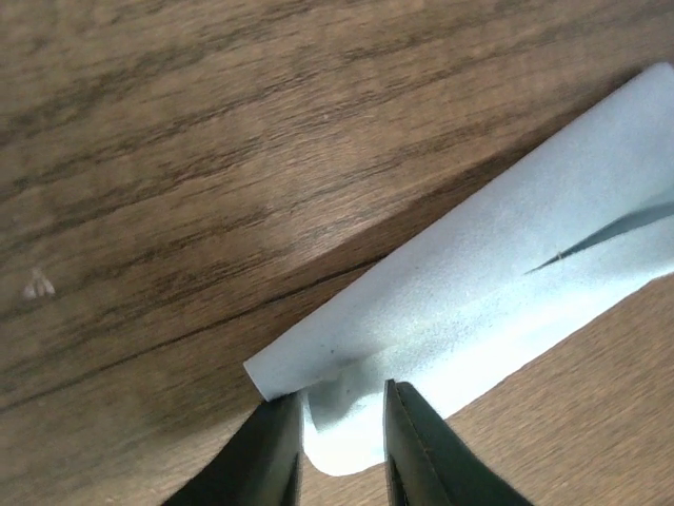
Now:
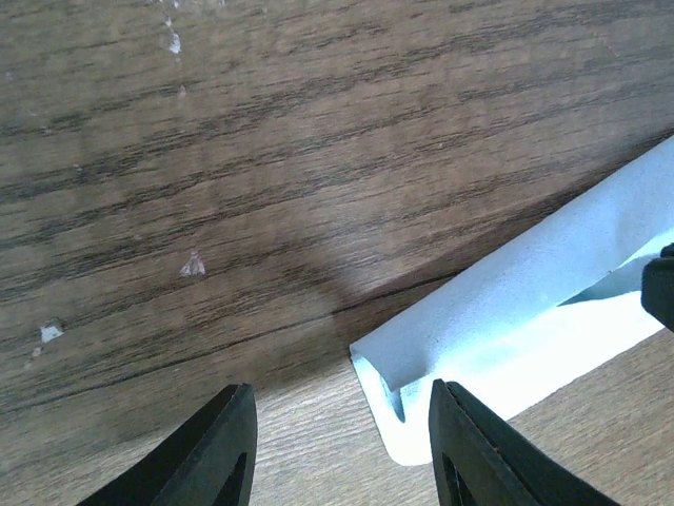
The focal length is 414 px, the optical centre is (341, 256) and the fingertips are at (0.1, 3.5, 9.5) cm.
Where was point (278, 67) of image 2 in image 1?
[101, 42]
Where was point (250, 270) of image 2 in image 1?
[110, 284]
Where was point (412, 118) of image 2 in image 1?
[285, 89]
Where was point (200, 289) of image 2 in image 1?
[52, 312]
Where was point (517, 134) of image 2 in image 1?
[421, 96]
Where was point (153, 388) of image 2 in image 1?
[15, 428]
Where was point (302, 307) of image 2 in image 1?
[183, 319]
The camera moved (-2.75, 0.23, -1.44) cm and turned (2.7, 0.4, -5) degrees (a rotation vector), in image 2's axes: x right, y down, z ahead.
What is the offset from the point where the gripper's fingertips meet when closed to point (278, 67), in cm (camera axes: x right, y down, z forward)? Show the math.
In image 1: (101, 42)
Lens distortion: small
Corrected for the turn = (101, 42) rotated by (-2.7, -0.4, 5) degrees = (121, 46)
Parallax in x = 121 - 278 = -157 px
Pixels from centre = 121 - 341 = -220 px
Depth = (focal length · move right - pixels from centre · move ahead) / parallax = (414 · (-2.75) - (-220) · (-1.44)) / (-157) = (-1138.5 - 316.8) / (-157) = -1455.3 / (-157) = 9.3 cm
Right of the camera = (x - centre x) · depth / focal length = (278 - 341) · 9.3 / 414 = -1.4 cm
Down from the camera = (y - centre y) · depth / focal length = (67 - 256) · 9.3 / 414 = -4.2 cm
From the fingertips = (right, down, depth) - fingertips = (-1.4, -4.2, 9.3) - (0.1, 3.5, 9.5) = (-1.5, -7.7, -0.2) cm
Is that point where the fingertips would close? no
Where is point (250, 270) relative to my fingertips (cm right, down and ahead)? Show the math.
In image 1: (110, 284)
Lens distortion: small
Corrected for the turn = (110, 284) rotated by (-2.7, -0.4, 5) degrees = (103, 283)
Parallax in x = 103 - 250 = -147 px
Pixels from centre = 103 - 341 = -238 px
Depth = (focal length · move right - pixels from centre · move ahead) / parallax = (414 · (-2.75) - (-238) · (-1.44)) / (-147) = (-1138.5 - 342.72) / (-147) = -1481.22 / (-147) = 10.1 cm
Right of the camera = (x - centre x) · depth / focal length = (250 - 341) · 10.1 / 414 = -2.2 cm
Down from the camera = (y - centre y) · depth / focal length = (270 - 256) · 10.1 / 414 = 0.3 cm
From the fingertips = (right, down, depth) - fingertips = (-2.2, 0.3, 10.1) - (0.1, 3.5, 9.5) = (-2.3, -3.2, 0.6) cm
Is that point where the fingertips would close? no
